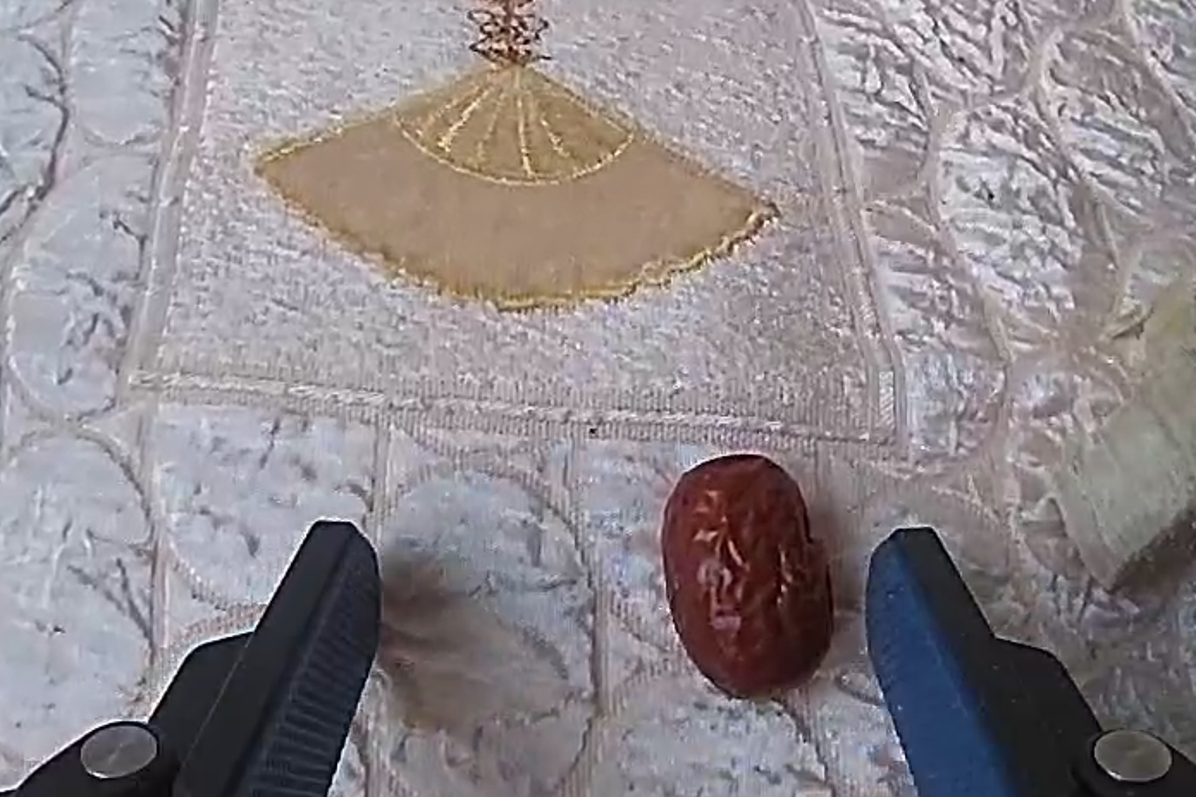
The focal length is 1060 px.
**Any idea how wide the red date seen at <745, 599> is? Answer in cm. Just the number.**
1.9

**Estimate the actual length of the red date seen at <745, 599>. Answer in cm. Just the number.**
2.9

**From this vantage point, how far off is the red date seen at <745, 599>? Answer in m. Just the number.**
0.114

